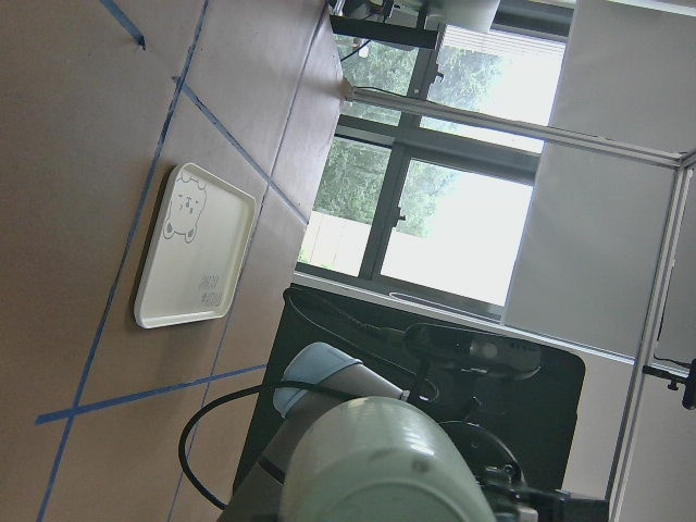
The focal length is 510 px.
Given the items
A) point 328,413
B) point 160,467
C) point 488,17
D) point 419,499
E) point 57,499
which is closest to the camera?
point 419,499

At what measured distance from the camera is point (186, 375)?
0.838 metres

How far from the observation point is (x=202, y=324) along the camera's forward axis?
85.1cm

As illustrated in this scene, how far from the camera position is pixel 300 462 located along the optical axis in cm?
20.2

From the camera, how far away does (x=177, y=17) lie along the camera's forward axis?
22.19 inches

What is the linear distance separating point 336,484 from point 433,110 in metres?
1.297

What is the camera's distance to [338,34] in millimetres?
1218

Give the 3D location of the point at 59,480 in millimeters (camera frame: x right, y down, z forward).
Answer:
(-323, 242, 562)

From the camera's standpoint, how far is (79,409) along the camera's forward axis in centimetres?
56.7

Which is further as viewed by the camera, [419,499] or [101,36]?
[101,36]

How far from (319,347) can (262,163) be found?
0.562m

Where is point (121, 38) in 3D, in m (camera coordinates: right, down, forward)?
(-0.218, -0.216, 0.484)

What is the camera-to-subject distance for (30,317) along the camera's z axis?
458mm

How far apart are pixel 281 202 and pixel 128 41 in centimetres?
61.4

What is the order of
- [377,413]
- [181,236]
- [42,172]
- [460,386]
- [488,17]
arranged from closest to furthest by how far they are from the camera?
[377,413], [460,386], [42,172], [181,236], [488,17]

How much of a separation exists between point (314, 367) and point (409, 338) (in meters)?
0.120

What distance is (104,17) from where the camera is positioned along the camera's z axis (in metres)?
0.456

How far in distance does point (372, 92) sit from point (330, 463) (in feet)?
4.294

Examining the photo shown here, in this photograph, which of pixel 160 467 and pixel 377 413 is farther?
pixel 160 467

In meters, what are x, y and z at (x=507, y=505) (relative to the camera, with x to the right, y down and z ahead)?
(0.087, 0.133, 0.277)

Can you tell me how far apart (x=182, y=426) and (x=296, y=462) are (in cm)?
73.9

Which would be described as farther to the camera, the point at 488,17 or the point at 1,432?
the point at 488,17

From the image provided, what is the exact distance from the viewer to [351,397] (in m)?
0.413
